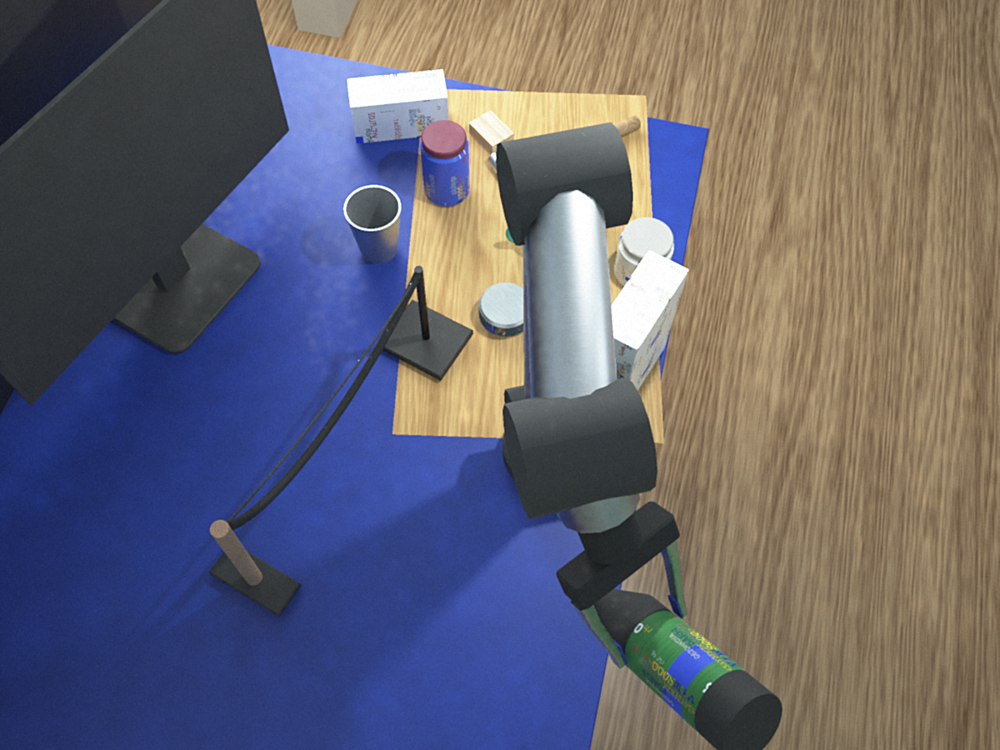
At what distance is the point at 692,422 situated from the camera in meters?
2.218

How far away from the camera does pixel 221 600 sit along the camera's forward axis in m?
1.354

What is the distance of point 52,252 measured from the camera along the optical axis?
1290 mm

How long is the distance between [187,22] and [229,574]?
2.448 ft

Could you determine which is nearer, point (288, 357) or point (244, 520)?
point (244, 520)

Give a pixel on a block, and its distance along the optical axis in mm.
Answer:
(490,131), 1728 mm

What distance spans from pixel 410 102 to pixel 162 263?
496 millimetres

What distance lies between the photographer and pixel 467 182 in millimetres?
1656

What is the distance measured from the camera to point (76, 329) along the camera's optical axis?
1406 mm

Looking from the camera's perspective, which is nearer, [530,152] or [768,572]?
[530,152]

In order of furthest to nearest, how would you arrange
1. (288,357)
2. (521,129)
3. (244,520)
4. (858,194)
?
(858,194)
(521,129)
(288,357)
(244,520)

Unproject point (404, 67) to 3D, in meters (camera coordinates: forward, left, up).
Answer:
(2.729, 0.265, 0.852)

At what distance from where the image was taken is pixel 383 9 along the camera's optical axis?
2.838m

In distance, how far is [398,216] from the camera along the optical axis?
5.048 ft

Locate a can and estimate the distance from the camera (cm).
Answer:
(502,309), 154.1 cm

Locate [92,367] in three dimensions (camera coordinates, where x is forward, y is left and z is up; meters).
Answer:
(1.525, 0.631, 0.011)

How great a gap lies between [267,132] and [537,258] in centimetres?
81.6

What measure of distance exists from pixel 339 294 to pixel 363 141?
320mm

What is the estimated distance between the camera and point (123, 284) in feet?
4.767
